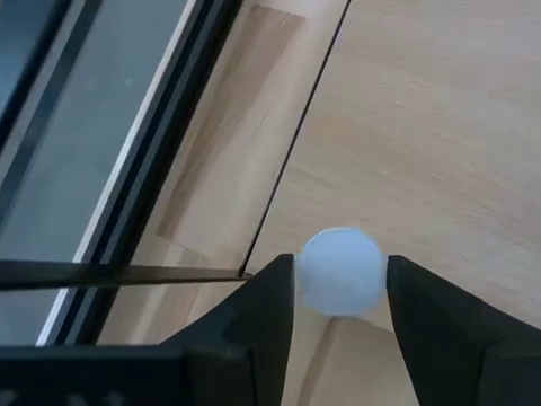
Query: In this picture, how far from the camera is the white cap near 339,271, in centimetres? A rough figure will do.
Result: 10 centimetres
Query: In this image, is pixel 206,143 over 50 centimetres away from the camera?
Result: no
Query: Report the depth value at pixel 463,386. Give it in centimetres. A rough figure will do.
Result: 6 centimetres
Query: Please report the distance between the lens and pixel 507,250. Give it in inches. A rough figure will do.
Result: 6 inches
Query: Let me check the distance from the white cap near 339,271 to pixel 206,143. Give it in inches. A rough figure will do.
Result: 7 inches
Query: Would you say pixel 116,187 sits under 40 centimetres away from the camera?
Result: yes
